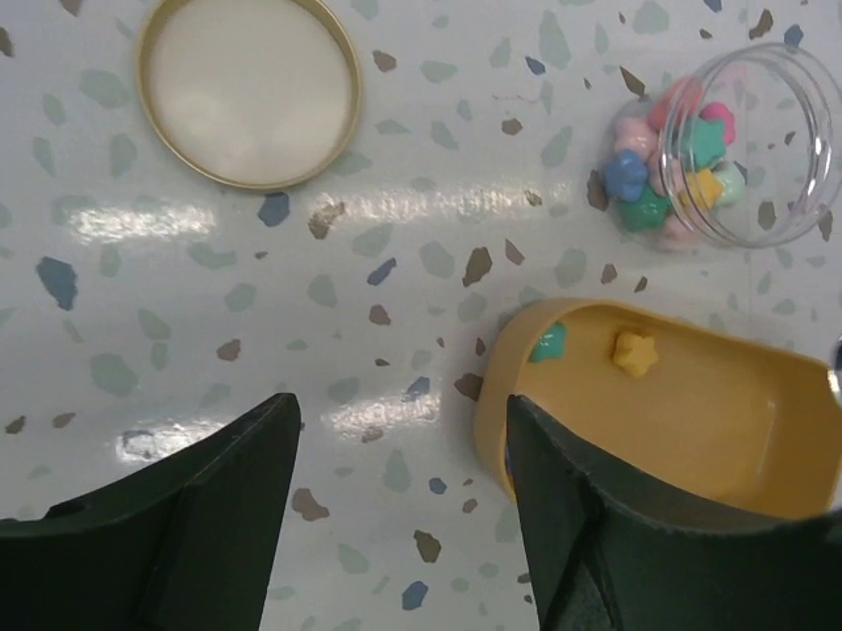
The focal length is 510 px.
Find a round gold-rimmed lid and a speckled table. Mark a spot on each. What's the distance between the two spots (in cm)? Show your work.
Round gold-rimmed lid: pixel (251, 87), depth ≈ 21.2 cm
Speckled table: pixel (199, 303), depth ≈ 21.6 cm
Difference across the image ≈ 9.3 cm
Depth difference = 21.6 - 21.2 = 0.4 cm
Straight-line distance = √(difference across the image² + depth difference²) = √(9.3² + 0.4²) = 9.3 cm
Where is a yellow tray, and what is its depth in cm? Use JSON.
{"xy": [737, 434], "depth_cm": 28.9}
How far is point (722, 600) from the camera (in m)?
0.05
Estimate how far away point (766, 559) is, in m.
0.04
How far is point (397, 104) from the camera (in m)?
0.23
